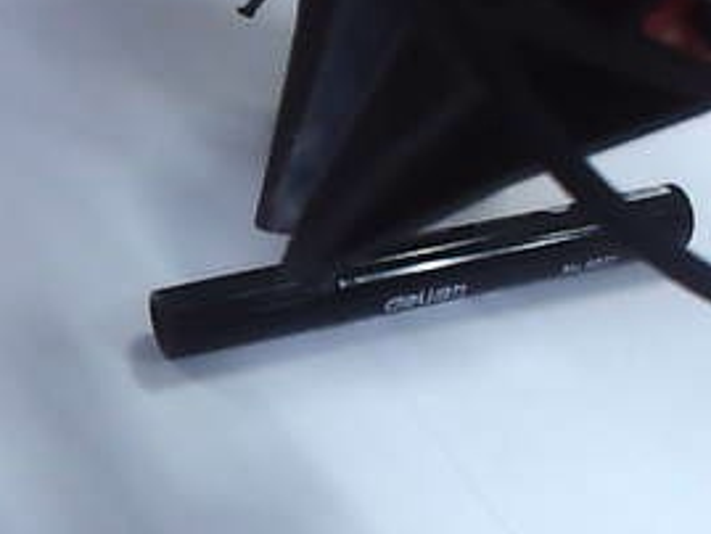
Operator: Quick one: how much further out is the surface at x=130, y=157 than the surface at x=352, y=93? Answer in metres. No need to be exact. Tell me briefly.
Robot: Just about 0.10 m.
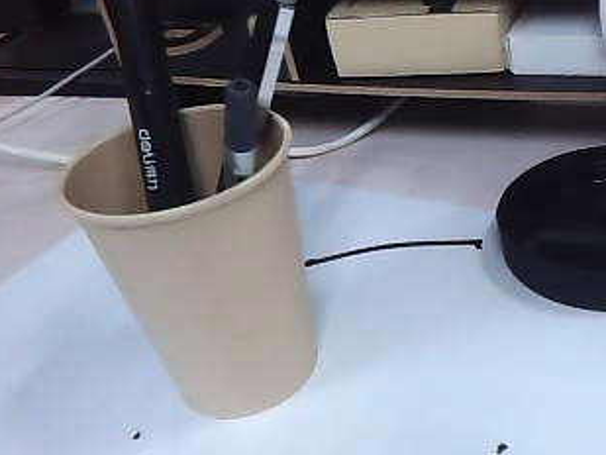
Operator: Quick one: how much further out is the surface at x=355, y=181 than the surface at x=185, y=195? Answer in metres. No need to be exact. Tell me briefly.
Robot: Just about 0.14 m.
